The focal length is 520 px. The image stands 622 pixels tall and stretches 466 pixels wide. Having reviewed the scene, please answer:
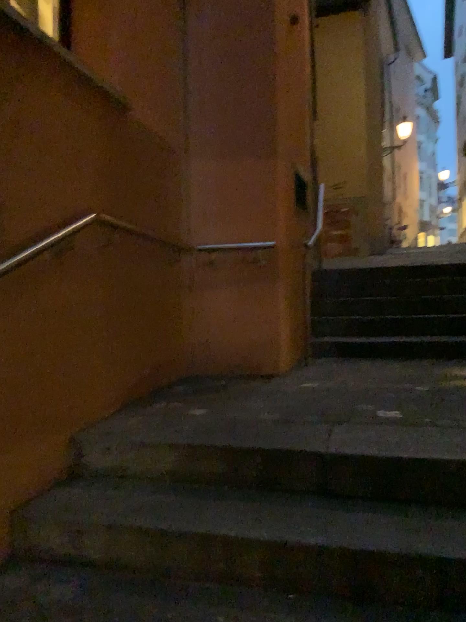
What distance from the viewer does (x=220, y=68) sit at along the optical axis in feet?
10.9

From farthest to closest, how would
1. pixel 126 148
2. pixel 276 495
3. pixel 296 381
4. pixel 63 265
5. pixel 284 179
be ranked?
1. pixel 284 179
2. pixel 296 381
3. pixel 126 148
4. pixel 63 265
5. pixel 276 495

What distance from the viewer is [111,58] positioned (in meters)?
2.58

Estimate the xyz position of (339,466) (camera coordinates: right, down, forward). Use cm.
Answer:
(37, 56, 180)

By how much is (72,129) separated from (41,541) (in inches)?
61.6

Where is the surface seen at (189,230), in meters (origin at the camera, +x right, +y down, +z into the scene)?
(-0.27, -0.47, 3.32)

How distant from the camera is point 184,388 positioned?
285 centimetres

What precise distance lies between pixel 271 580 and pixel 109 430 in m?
0.89

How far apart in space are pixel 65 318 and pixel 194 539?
97cm

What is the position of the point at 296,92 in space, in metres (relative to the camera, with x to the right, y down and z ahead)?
(0.42, -1.38, 3.36)

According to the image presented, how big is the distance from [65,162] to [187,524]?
1.44m

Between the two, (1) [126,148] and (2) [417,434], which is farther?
(1) [126,148]

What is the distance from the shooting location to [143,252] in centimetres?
272

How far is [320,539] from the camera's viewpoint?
148cm

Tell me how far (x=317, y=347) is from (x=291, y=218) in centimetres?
115

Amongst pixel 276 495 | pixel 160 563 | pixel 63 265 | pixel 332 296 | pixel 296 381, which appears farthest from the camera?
pixel 332 296

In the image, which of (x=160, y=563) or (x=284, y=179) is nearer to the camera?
(x=160, y=563)

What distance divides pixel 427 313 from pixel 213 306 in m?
1.96

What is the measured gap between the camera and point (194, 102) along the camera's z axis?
3334 mm

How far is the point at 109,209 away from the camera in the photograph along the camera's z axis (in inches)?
94.8

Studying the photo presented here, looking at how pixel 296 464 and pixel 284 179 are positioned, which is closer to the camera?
pixel 296 464

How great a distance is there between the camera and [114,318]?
7.93 ft

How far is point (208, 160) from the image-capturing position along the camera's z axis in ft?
10.9
